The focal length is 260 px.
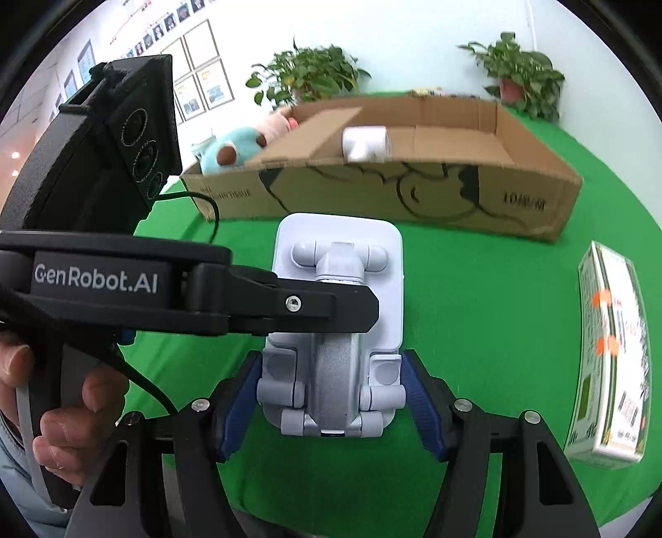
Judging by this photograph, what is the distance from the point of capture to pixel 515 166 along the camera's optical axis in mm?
146

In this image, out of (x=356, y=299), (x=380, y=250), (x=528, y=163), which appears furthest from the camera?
(x=528, y=163)

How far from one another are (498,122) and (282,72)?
3.450 feet

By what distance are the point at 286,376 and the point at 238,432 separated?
0.036 meters

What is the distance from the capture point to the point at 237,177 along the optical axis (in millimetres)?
237

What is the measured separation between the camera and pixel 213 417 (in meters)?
0.069

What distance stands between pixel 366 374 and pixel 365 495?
0.079 m

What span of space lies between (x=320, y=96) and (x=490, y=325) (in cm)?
118.6

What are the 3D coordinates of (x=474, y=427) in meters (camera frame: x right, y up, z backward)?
(0.044, -0.043, -0.061)

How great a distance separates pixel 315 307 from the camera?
0.279 feet

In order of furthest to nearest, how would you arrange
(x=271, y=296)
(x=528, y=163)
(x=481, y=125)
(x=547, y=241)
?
(x=481, y=125) → (x=528, y=163) → (x=547, y=241) → (x=271, y=296)

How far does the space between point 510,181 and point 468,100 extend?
1.228ft

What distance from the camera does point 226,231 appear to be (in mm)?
297

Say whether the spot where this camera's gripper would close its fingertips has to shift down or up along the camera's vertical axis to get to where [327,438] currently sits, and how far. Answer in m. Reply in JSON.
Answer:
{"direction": "down", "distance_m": 0.055}

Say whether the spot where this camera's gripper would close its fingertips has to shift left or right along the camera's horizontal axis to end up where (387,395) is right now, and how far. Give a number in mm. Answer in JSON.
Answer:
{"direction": "right", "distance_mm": 24}

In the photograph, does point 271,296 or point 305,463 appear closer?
point 271,296

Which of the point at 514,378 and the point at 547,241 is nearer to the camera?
the point at 514,378

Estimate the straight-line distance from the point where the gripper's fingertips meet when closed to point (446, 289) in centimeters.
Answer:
11.4

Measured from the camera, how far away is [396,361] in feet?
0.368

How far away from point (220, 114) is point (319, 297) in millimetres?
2023

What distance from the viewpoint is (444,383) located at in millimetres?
86

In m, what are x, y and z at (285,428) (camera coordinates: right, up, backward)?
(-0.021, -0.064, -0.102)

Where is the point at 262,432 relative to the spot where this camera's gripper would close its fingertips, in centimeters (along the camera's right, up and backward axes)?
(-4.6, -5.8, -1.4)

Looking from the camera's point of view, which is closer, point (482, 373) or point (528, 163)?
point (482, 373)

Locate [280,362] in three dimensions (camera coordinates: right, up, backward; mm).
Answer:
(-22, -33, -107)

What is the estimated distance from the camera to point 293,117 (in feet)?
1.665

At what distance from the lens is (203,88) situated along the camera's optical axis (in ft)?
4.105
